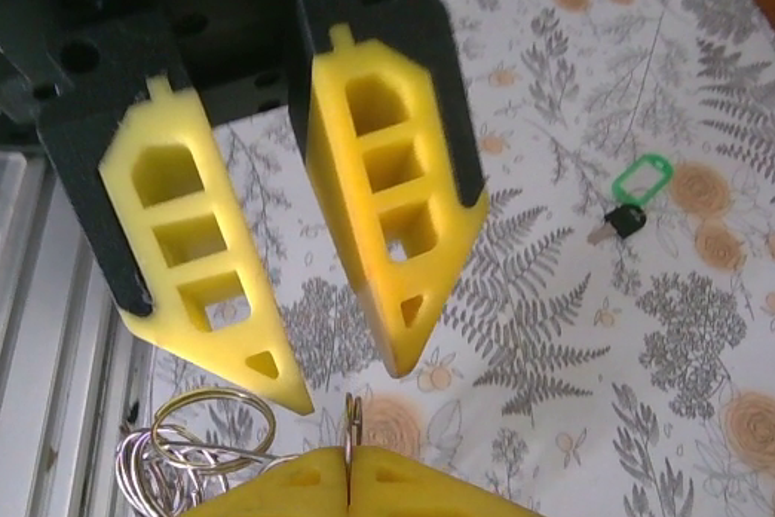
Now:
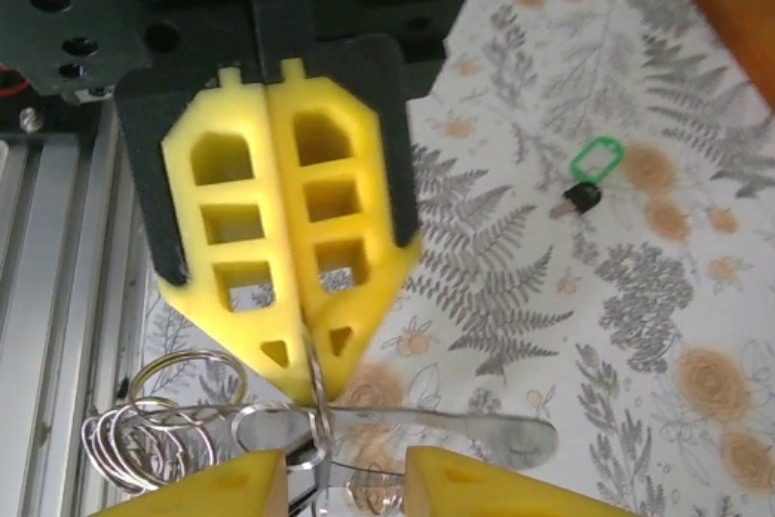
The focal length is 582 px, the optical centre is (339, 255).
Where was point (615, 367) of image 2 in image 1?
[655, 410]
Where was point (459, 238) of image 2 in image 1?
[488, 263]
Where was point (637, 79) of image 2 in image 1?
[691, 90]
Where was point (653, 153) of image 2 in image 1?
[706, 172]
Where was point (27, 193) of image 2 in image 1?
[43, 208]
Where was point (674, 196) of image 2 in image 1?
[728, 221]
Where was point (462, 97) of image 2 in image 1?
[497, 109]
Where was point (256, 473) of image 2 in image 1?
on the gripper
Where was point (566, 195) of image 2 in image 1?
[606, 218]
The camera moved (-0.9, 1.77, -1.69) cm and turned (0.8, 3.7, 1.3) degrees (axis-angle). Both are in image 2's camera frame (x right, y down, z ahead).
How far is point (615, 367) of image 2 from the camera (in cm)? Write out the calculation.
Match in image 1: (655, 410)
Lens distortion: small
Corrected for the turn = (655, 410) rotated by (-0.8, -3.7, -1.3) degrees = (612, 407)
Disparity in y = 407 - 367 = 40 px
Pixels from centre = 407 - 255 = 152 px
Depth = (focal length * move down - pixels from centre * move ahead) / disparity = (582 * 1.77 - 152 * (-1.69)) / 40 = (1030.14 - (-256.88)) / 40 = 1287.02 / 40 = 32.2 cm
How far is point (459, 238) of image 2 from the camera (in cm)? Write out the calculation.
Match in image 1: (488, 263)
Lens distortion: small
Corrected for the turn = (488, 263) rotated by (-0.8, -3.7, -1.3) degrees = (449, 268)
Disparity in y = 268 - 238 = 30 px
Pixels from centre = 268 - 255 = 13 px
Depth = (focal length * move down - pixels from centre * move ahead) / disparity = (582 * 1.77 - 13 * (-1.69)) / 30 = (1030.14 - (-21.97)) / 30 = 1052.11 / 30 = 35.1 cm
